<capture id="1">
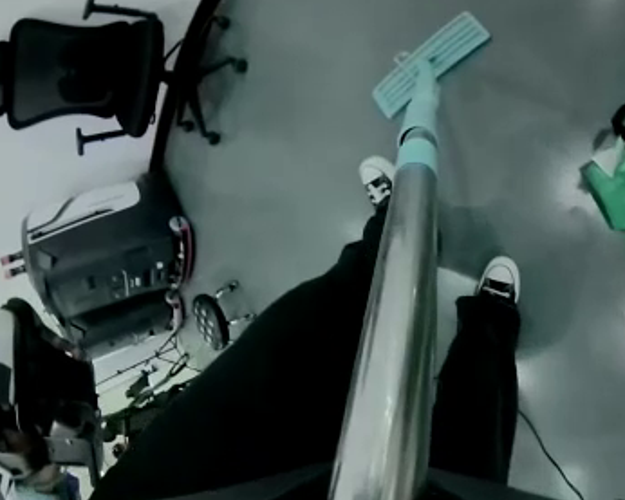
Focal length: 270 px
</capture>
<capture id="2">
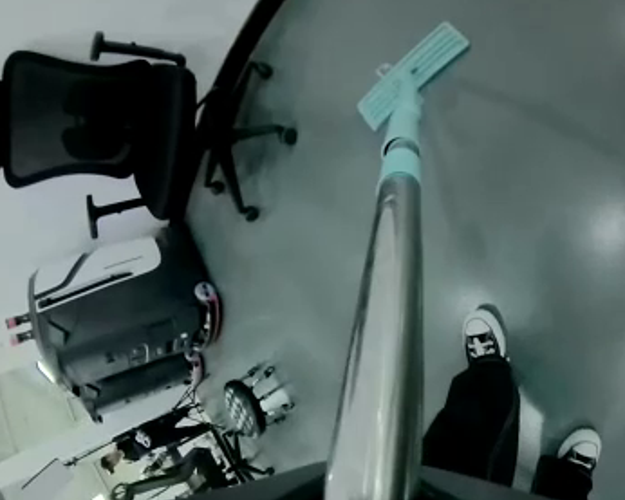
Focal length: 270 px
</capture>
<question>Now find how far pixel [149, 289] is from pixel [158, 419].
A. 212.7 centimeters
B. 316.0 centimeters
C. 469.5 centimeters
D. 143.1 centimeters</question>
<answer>D</answer>
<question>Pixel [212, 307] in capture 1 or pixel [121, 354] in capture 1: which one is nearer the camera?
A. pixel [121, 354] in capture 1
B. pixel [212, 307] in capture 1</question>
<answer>B</answer>
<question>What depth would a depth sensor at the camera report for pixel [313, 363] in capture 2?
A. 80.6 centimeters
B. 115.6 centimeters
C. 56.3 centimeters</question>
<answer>B</answer>
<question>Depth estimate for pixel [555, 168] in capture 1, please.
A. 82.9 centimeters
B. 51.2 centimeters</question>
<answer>B</answer>
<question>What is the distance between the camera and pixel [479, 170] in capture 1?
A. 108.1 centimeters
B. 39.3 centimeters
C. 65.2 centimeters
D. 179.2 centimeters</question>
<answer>C</answer>
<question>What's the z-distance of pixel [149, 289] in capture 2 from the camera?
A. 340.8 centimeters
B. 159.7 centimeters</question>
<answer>B</answer>
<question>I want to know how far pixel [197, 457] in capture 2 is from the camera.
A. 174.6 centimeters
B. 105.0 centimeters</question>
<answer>A</answer>
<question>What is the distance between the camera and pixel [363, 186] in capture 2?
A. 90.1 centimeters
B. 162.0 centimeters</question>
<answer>A</answer>
